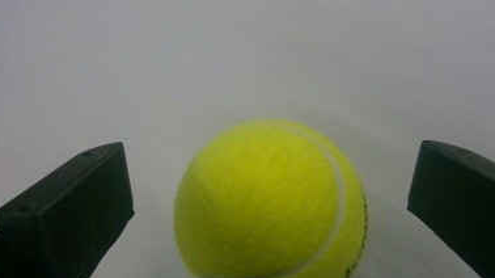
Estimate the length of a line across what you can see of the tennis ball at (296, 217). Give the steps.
Actual size ≈ 5.7 cm
Opposite edges: (174, 217), (366, 217)
Apparent size = 366 - 174 = 192 px
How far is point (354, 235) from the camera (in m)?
0.08
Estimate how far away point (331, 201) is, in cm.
7.4
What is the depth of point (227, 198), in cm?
7.4
